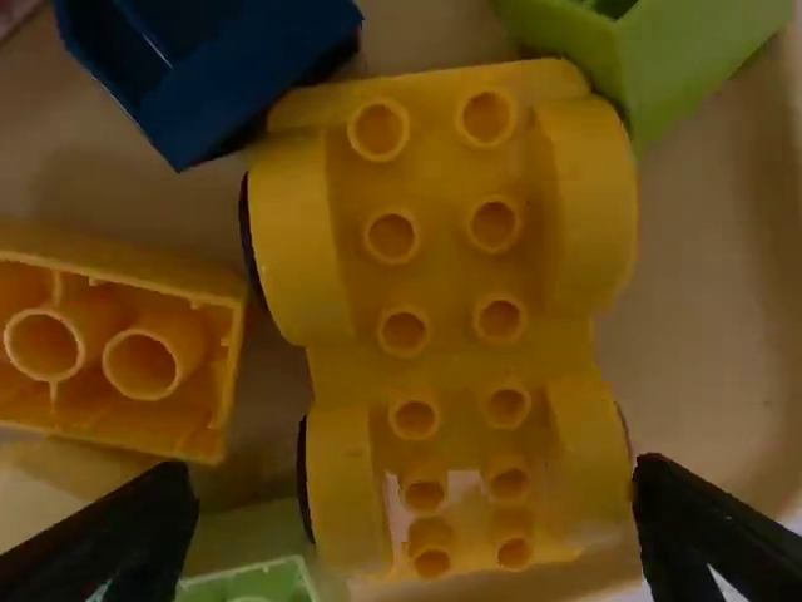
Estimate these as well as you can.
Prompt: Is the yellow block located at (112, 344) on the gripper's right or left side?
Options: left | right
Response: left

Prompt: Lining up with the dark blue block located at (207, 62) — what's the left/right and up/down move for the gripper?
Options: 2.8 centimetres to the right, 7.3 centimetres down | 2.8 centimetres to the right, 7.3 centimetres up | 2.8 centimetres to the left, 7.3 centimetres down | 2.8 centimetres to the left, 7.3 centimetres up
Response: 2.8 centimetres to the left, 7.3 centimetres up

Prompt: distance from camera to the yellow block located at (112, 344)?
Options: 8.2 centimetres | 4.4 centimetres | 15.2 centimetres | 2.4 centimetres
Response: 8.2 centimetres

